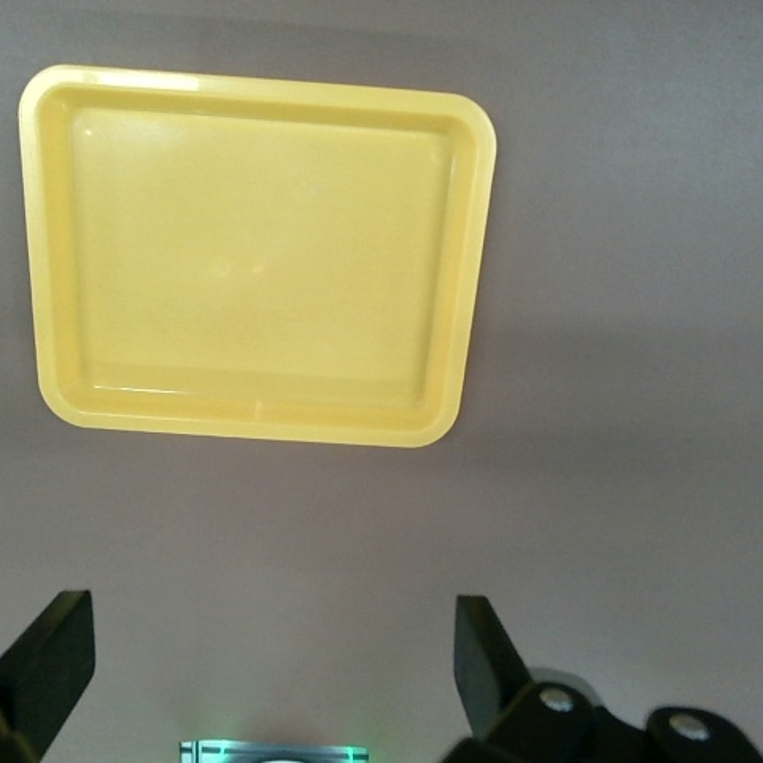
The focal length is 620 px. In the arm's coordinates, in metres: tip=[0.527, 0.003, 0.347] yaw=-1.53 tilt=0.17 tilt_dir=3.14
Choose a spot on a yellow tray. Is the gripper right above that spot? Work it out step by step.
Yellow tray: pixel (255, 255)
Where the gripper would land: (306, 335)
Error right in the image: about -0.039 m
Error up in the image: about 0.065 m
Image right, in the arm's axes = (cos(yaw), sin(yaw)) = (cos(-1.53), sin(-1.53)) = (0.041, -0.999)
Image up, in the arm's axes = (-sin(yaw), cos(yaw)) = (0.999, 0.041)
Move = error right * image right + error up * image up = -0.039 * (0.041, -0.999) + 0.065 * (0.999, 0.041) = (0.063, 0.042) m
Goal = tip + move = (0.527, 0.003) + (0.063, 0.042) = (0.590, 0.045) m
Length of the move = sqrt(0.063^2 + 0.042^2) = 0.076 m
Lined up (within 0.02 m)? 0.076 >= 0.02, so no
